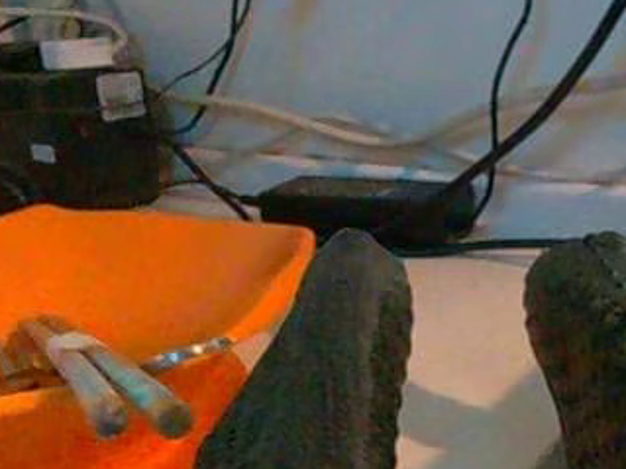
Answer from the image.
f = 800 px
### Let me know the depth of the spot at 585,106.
Roughly 16.6 in.

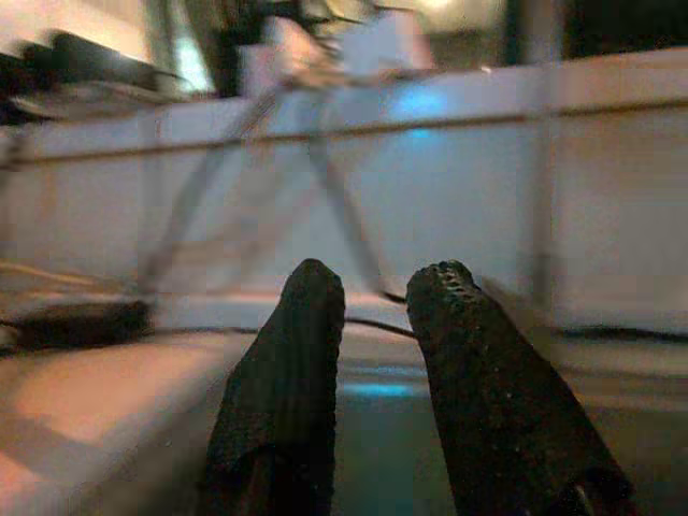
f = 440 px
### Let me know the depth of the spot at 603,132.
Roughly 13.0 in.

